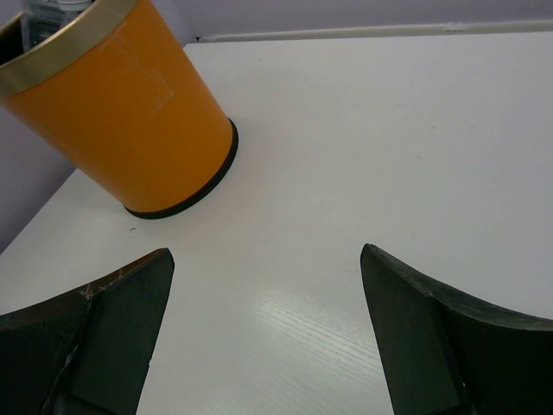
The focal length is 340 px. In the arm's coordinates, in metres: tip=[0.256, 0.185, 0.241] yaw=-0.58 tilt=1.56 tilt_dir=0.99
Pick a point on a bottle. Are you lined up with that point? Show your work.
Bottle: pixel (45, 16)
Going straight down, the gripper lands at: (361, 374)
Offset right in the picture ≈ -0.228 m
Offset up in the picture ≈ 0.306 m
Picture right, in the arm's axes = (cos(yaw), sin(yaw)) = (cos(-0.58), sin(-0.58)) = (0.836, -0.548)
Picture up, in the arm's axes = (-sin(yaw), cos(yaw)) = (0.548, 0.836)
Move = offset right * picture right + offset up * picture up = -0.228 * (0.836, -0.548) + 0.306 * (0.548, 0.836) = (-0.023, 0.381) m
Goal = tip + move = (0.256, 0.185) + (-0.023, 0.381) = (0.233, 0.566) m
Length of the move = sqrt((-0.023)^2 + 0.381^2) = 0.382 m
Lined up (within 0.02 m)? 0.382 >= 0.02, so no
